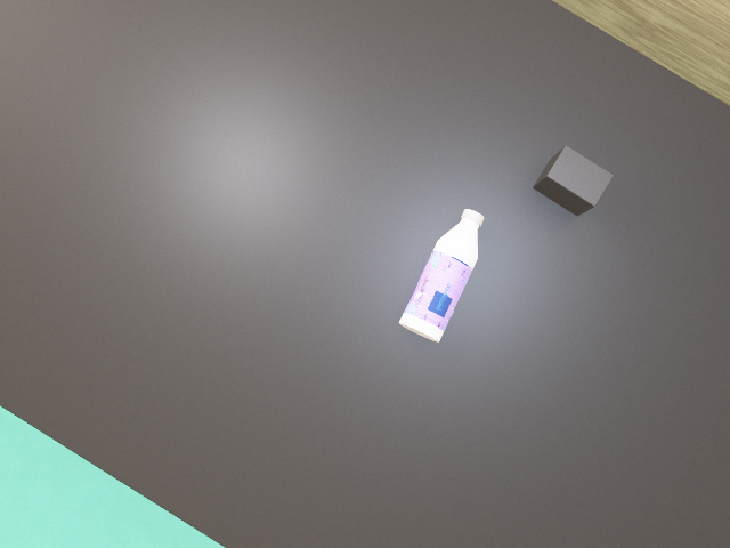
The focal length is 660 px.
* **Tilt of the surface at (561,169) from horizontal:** 0 degrees
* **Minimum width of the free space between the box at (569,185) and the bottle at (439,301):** 9.4 centimeters
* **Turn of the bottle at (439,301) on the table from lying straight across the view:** 64 degrees
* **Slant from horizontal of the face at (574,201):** 89 degrees
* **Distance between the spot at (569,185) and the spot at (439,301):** 23.7 centimeters
